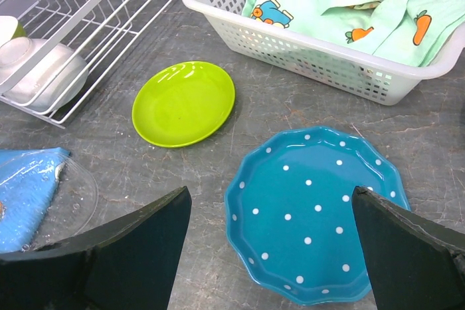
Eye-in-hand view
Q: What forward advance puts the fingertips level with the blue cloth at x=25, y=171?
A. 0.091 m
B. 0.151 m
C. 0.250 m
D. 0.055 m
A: B
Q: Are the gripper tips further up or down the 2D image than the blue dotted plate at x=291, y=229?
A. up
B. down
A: A
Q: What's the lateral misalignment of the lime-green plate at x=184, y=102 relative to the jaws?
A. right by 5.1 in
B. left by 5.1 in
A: B
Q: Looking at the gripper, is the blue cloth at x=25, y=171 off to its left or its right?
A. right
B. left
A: B
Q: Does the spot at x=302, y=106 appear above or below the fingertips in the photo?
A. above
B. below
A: A
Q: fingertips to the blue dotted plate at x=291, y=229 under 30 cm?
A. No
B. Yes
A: B
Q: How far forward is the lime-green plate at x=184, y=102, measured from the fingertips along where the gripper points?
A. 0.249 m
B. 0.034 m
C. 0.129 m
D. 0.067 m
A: A
